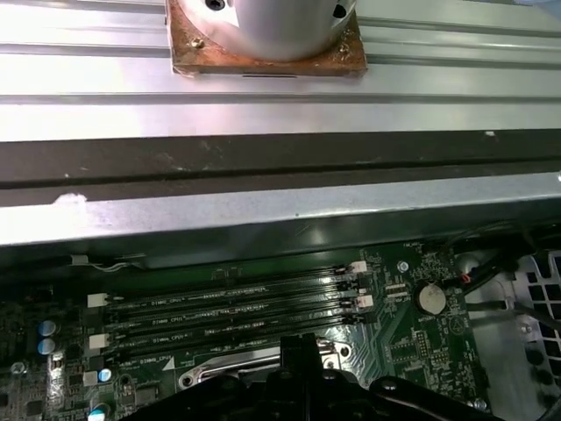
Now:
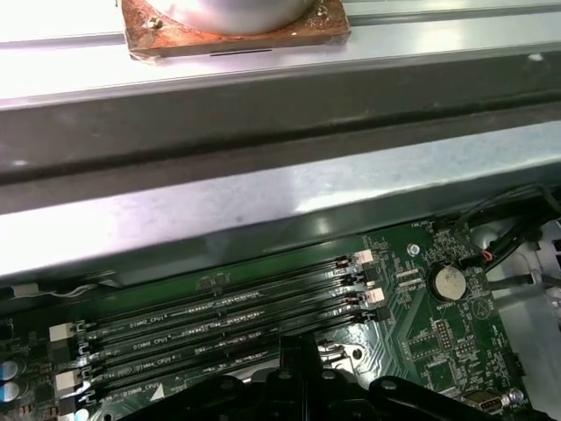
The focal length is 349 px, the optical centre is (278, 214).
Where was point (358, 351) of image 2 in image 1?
[346, 349]
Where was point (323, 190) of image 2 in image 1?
[347, 204]
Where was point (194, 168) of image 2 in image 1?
[272, 182]
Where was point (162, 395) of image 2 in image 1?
[173, 367]
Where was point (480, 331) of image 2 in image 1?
[454, 344]
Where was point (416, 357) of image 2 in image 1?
[396, 361]
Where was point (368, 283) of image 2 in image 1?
[360, 290]
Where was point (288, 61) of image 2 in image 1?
[310, 88]
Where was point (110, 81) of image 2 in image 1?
[153, 89]
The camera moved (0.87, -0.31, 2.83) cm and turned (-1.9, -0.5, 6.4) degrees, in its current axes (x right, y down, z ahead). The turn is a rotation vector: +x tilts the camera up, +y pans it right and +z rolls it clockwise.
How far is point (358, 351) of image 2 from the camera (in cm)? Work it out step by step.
In image 1: (346, 349)
Lens distortion: small
Corrected for the turn = (346, 349) rotated by (1.9, 0.5, -6.4) degrees = (362, 328)
Disparity in y = 328 - 351 = -23 px
Pixels from centre = 328 - 214 = 114 px
Depth = (focal length * move down - pixels from centre * move ahead) / disparity = (349 * (-0.31) - 114 * 2.83) / (-23) = (-108.19 - 322.62) / (-23) = -430.81 / (-23) = 18.7 cm
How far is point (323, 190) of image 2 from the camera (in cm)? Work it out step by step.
In image 1: (347, 204)
Lens distortion: small
Corrected for the turn = (347, 204) rotated by (1.9, 0.5, -6.4) degrees = (348, 185)
Disparity in x = 348 - 323 = 25 px
Pixels from centre = 348 - 278 = 70 px
Depth = (focal length * move right - pixels from centre * move ahead) / disparity = (349 * 0.87 - 70 * 2.83) / 25 = (303.63 - 198.1) / 25 = 105.53 / 25 = 4.2 cm
